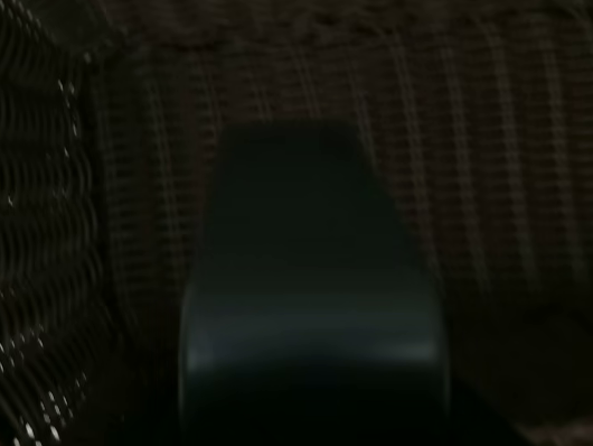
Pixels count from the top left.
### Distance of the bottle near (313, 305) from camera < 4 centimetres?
No.

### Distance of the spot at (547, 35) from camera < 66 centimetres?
Yes.

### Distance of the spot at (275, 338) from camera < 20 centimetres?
Yes.

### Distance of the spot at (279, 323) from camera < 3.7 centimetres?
No.

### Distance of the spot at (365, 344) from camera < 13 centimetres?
Yes.

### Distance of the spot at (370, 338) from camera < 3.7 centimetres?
No.

